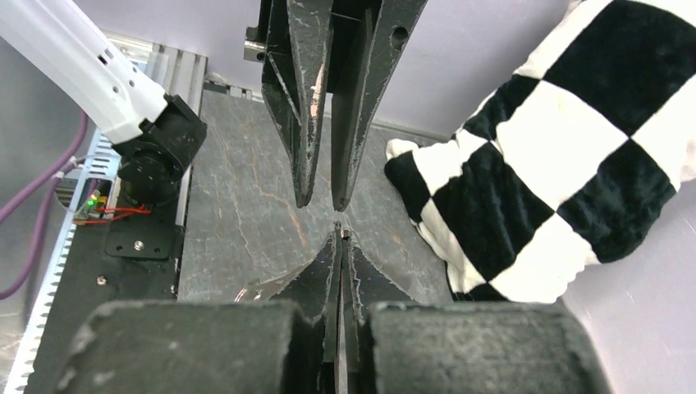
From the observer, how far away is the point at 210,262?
0.458 meters

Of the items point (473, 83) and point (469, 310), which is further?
point (473, 83)

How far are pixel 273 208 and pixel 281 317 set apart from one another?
51.9cm

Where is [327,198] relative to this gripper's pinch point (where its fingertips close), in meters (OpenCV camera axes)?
(-0.029, -0.017, 0.449)

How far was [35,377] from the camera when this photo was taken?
0.330m

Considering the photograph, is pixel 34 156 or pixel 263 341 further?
pixel 34 156

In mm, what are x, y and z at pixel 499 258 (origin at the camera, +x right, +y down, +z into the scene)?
(225, 89, 519)

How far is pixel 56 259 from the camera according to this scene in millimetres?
386

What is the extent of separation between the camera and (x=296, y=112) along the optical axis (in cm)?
16.9

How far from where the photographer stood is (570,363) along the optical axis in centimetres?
3.0

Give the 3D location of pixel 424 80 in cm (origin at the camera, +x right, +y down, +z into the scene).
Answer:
(17.1, -25.6, 77.4)

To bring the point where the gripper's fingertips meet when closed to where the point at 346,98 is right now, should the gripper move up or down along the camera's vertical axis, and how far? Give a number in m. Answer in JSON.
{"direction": "up", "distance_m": 0.064}

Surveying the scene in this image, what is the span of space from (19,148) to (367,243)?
1.580 feet

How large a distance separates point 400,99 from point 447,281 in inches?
16.65

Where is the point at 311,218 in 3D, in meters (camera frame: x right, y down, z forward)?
(-0.055, 0.032, 0.561)

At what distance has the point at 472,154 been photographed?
0.560 meters

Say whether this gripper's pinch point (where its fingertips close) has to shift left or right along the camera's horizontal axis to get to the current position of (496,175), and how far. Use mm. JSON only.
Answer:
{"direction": "right", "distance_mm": 228}

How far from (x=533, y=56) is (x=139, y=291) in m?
0.687

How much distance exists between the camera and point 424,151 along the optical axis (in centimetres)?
63.0

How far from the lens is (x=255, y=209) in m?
0.527

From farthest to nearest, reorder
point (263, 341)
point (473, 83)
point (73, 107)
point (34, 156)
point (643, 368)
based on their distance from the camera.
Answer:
point (473, 83), point (643, 368), point (73, 107), point (34, 156), point (263, 341)

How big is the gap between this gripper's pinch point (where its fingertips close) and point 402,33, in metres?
0.091

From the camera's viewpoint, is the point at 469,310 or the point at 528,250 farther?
the point at 528,250

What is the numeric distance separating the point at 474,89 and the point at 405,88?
0.540 ft

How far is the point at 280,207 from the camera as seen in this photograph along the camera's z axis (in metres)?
0.548

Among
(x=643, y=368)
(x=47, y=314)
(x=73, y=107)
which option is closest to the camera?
(x=47, y=314)

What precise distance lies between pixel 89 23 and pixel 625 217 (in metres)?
0.692
